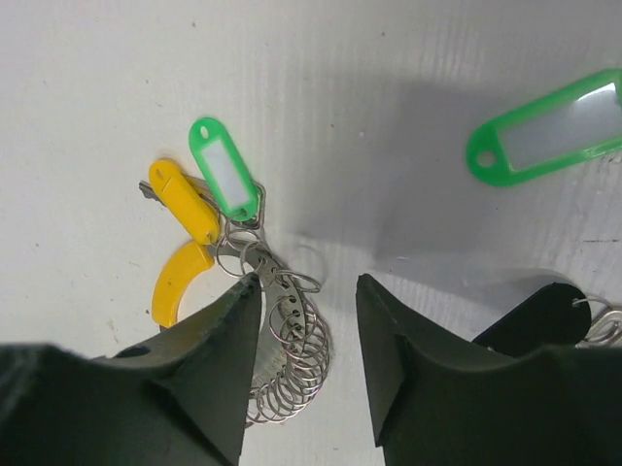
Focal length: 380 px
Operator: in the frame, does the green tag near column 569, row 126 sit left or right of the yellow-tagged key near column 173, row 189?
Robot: Right.
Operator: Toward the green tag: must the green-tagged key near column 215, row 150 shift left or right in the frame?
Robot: Right.
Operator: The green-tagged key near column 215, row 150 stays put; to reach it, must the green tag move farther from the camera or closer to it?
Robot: Farther.
